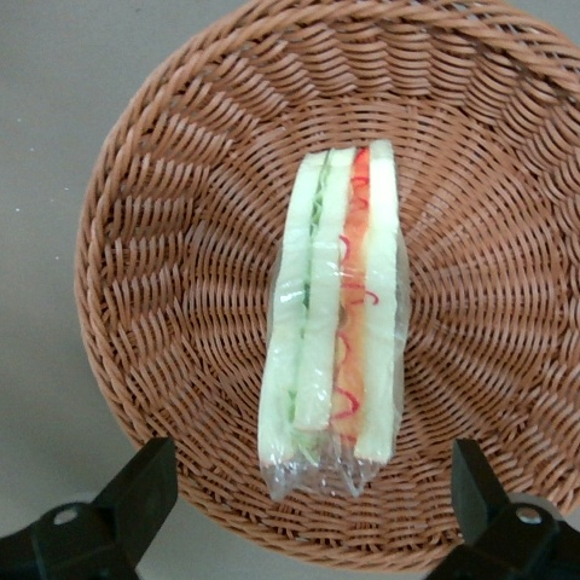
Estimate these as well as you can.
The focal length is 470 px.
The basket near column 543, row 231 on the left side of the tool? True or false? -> False
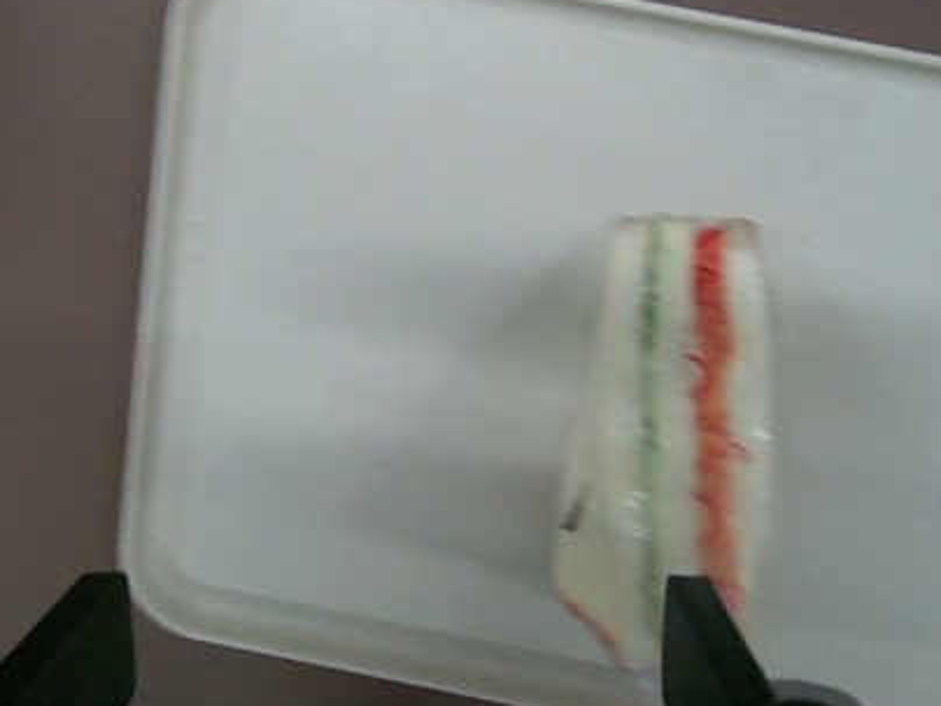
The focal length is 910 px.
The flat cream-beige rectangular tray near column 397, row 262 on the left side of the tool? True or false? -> True
